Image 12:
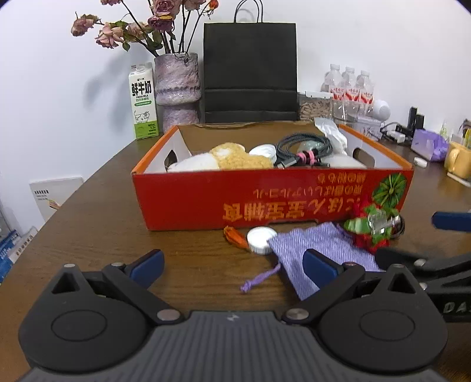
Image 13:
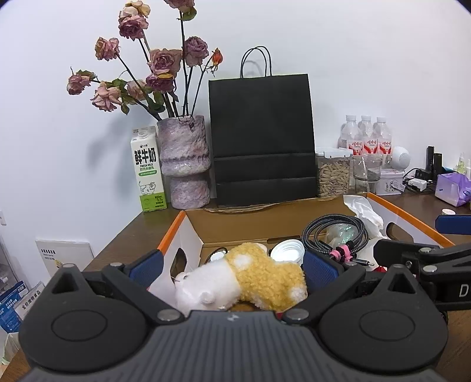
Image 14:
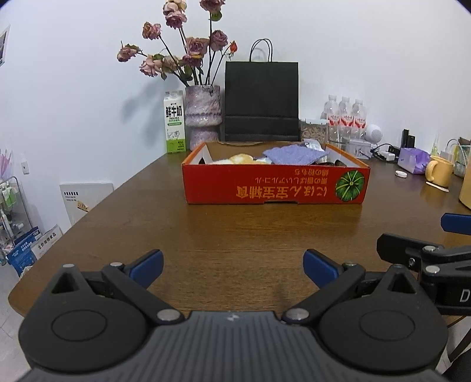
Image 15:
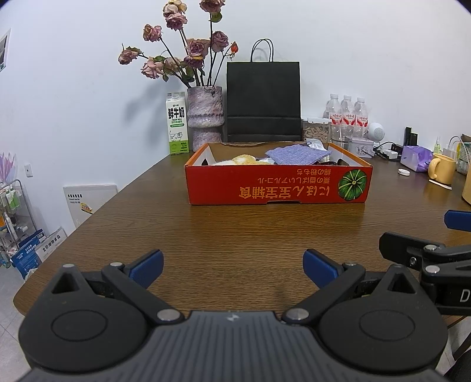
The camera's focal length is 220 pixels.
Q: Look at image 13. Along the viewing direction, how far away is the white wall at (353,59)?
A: Approximately 529 mm
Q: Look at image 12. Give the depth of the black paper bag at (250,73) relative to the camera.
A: Approximately 520 mm
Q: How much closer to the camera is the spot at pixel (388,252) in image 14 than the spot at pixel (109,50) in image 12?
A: 423 mm
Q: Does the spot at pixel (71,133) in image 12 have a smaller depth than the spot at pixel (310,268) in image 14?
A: No
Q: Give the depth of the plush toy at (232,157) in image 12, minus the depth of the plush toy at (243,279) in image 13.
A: 61 mm
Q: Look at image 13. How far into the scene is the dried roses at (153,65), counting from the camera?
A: Approximately 375 mm
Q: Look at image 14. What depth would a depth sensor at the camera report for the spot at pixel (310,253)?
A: Approximately 130 mm
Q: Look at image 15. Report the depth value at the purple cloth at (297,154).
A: Approximately 420 mm
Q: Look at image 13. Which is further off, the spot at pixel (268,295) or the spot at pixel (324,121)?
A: The spot at pixel (324,121)
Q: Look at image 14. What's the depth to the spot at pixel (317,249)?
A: Approximately 254 mm
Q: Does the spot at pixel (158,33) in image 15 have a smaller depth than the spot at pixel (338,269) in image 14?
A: No
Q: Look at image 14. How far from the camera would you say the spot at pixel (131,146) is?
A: Approximately 888 mm
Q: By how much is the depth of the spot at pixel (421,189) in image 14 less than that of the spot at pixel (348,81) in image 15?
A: 282 mm
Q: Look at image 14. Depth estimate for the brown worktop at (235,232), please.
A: Approximately 296 mm
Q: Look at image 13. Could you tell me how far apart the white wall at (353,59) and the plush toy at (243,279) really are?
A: Approximately 721 mm
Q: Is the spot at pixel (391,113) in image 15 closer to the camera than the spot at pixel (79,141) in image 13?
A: No
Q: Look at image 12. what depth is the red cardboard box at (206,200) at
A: Approximately 210 mm
